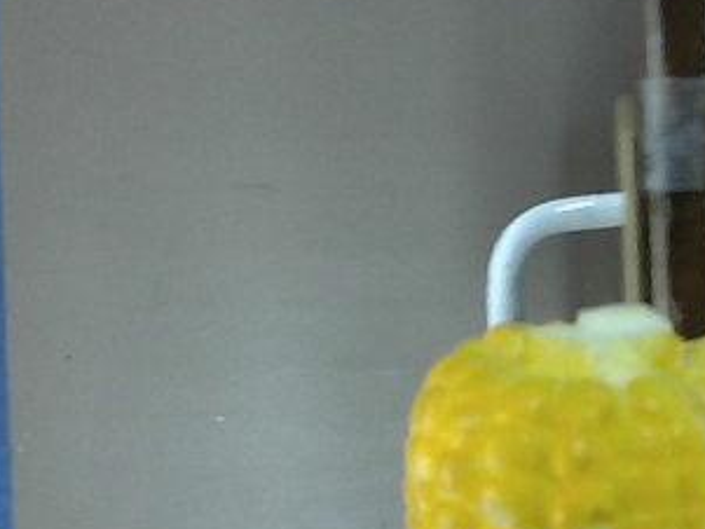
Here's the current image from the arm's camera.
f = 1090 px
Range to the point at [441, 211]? Looks like 395 millimeters.
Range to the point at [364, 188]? Looks like 398 millimeters.
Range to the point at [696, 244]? Looks like 195 millimeters.
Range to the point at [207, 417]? Looks like 411 millimeters.
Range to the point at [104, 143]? Looks like 410 millimeters.
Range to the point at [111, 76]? Looks like 408 millimeters.
